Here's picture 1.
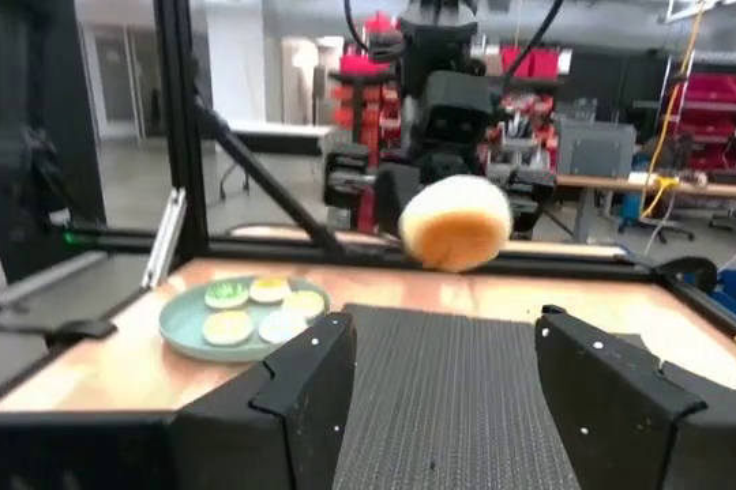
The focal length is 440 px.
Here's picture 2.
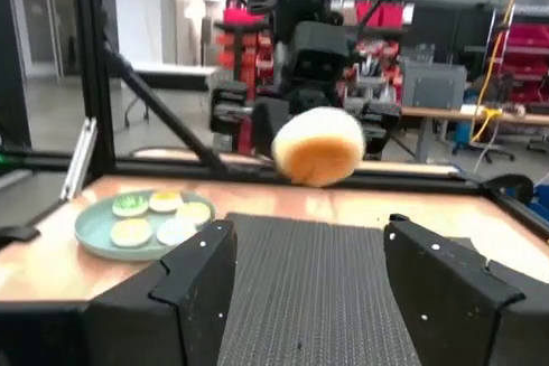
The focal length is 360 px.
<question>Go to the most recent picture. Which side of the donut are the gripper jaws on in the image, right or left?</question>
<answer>Right</answer>
